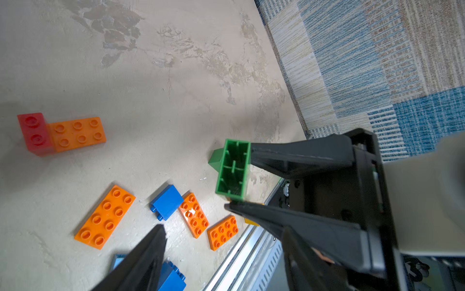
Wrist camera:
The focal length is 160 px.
What is the true 3D distance from the blue brick at x=168, y=200 to the orange base brick at x=191, y=211?
(A) 1.8 inches
(B) 1.3 inches
Answer: A
What's the physical length of the orange base brick at x=191, y=211?
(A) 2.4 inches
(B) 7.2 inches
(C) 4.2 inches
(D) 1.4 inches
Answer: A
